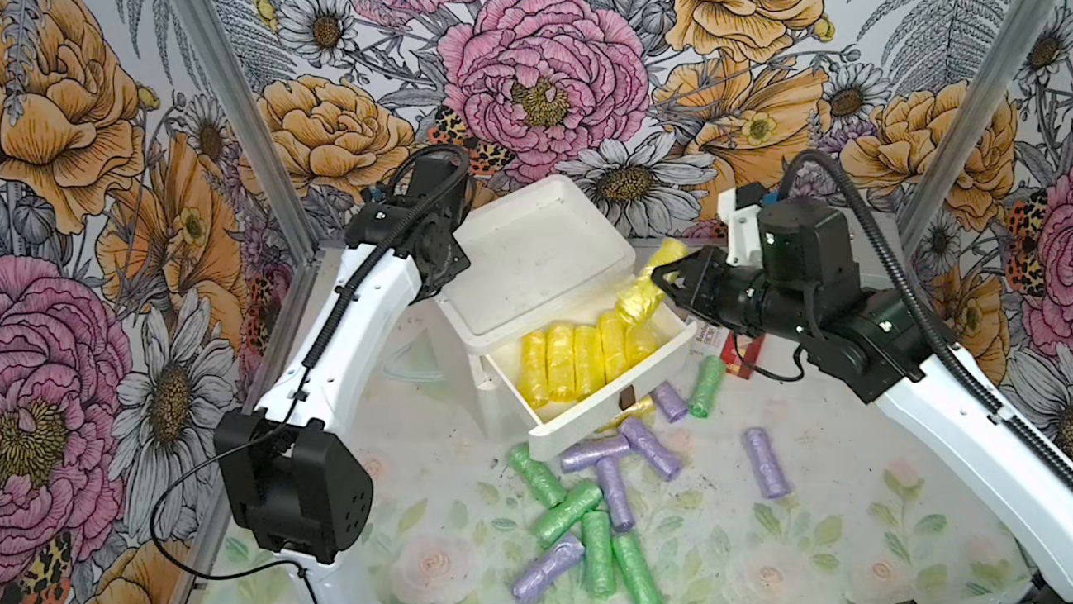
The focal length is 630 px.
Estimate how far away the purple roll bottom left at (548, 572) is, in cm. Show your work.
Edges: (518, 602), (579, 541)
Real span ≈ 10.7 cm
Apparent span = √((579 − 518)² + (602 − 541)²) = 86 px
Distance = focal length × real span / apparent span = 630 × 10.7 / 86 = 78.4 cm
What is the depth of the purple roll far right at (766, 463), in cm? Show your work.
Edges: (752, 427), (781, 499)
Real span ≈ 10.8 cm
Apparent span = √((781 − 752)² + (499 − 427)²) = 78 px
Distance = focal length × real span / apparent span = 630 × 10.8 / 78 = 87.2 cm
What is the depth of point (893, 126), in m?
1.08
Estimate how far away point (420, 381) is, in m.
1.03
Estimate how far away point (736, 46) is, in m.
0.97
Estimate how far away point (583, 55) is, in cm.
98.3
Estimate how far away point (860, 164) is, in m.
1.14
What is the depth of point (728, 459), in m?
0.96
